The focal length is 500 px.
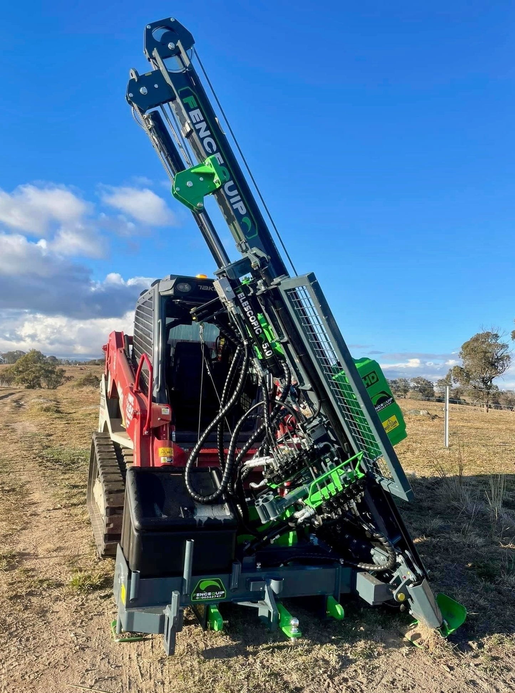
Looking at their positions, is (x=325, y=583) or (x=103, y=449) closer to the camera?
(x=325, y=583)

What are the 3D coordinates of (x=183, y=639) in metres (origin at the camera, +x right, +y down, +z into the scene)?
(-0.52, 2.05, 3.49)

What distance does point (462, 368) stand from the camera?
3139 cm

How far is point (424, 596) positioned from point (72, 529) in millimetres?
3941

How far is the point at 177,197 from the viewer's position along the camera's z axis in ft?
13.4

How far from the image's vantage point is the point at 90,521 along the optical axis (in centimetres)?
596

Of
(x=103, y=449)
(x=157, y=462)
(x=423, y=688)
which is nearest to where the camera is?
(x=423, y=688)

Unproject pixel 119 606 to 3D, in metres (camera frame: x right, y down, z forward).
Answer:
(-0.89, 1.68, 3.23)

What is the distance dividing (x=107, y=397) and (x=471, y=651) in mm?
4535

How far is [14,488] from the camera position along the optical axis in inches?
286

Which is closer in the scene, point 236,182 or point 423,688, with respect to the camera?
point 423,688

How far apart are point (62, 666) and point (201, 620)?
0.91 metres

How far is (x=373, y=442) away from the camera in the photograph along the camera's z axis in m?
3.47

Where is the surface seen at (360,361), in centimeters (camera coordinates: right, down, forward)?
(80, 11, 388)

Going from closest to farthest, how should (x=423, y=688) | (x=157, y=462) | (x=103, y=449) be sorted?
(x=423, y=688)
(x=157, y=462)
(x=103, y=449)

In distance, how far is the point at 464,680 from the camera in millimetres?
3195

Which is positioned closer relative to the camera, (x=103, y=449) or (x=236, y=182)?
(x=236, y=182)

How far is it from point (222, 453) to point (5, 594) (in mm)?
2107

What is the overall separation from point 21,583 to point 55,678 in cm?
146

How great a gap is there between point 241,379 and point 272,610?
5.36 ft

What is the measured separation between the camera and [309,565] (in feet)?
12.2

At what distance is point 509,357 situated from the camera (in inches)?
1157

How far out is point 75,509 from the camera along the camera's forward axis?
6.38m
